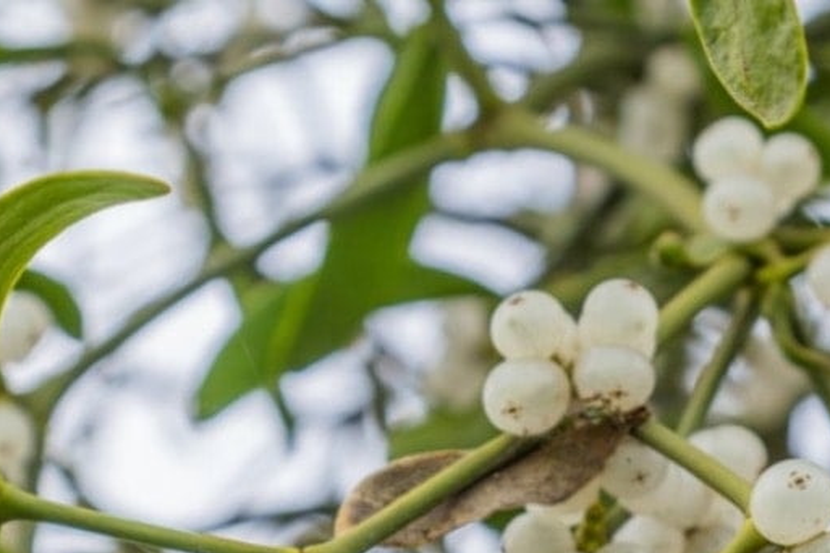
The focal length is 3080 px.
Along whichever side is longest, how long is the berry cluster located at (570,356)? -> about 0.020 metres
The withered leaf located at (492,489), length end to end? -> about 0.034 metres
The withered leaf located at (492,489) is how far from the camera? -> about 0.317 metres
